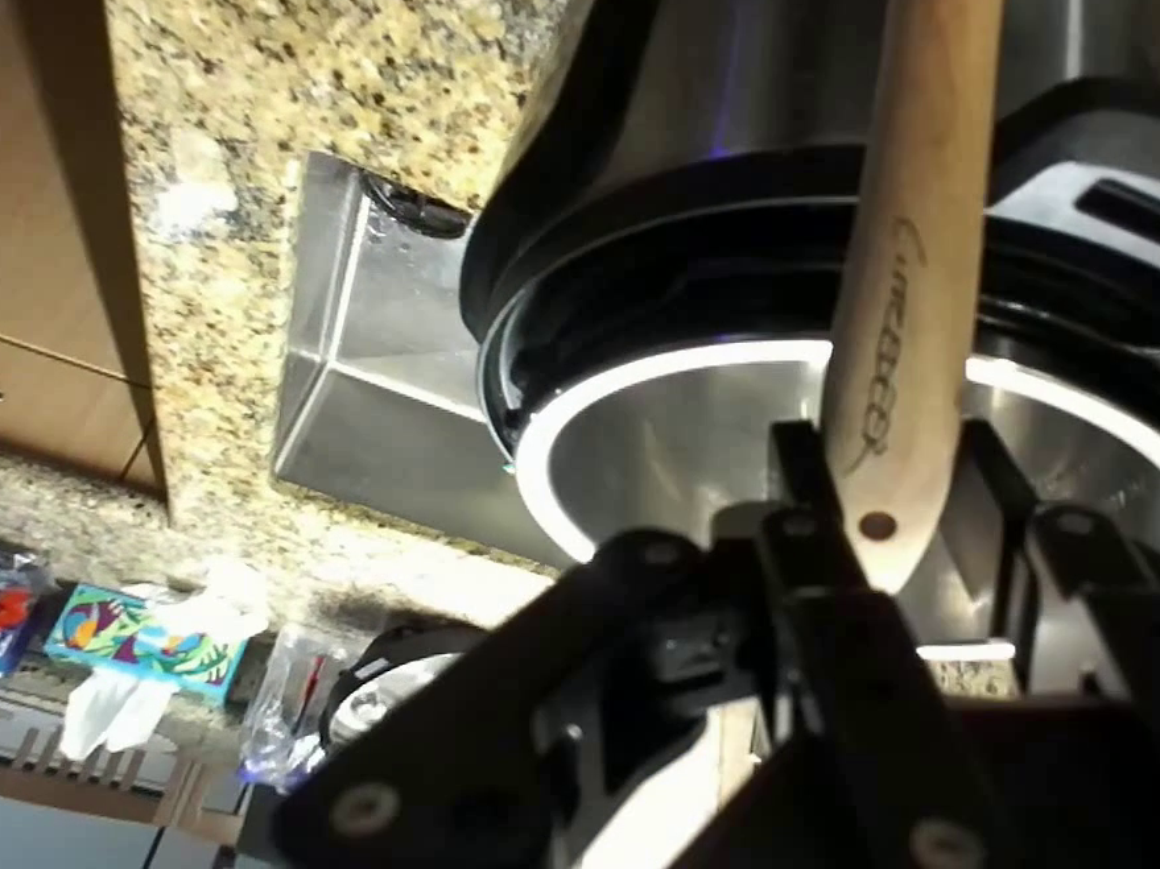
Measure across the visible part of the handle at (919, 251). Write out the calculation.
Actual span ≈ 2.0 cm
Edges: (849, 242), (979, 259)
Span in the image = sqrt((979 - 849)^2 + (259 - 242)^2) = 131 px
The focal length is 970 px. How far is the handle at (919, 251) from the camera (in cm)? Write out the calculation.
Distance from the camera = focal length * actual span / span in the image = 970 * 2.0 / 131 = 14.8 cm
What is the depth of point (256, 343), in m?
0.678
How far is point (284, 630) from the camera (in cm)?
131.3
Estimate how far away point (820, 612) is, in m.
0.101
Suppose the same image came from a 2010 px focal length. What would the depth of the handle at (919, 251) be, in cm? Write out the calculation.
Distance from the camera = focal length * actual span / span in the image = 2010 * 2.0 / 131 = 30.7 cm
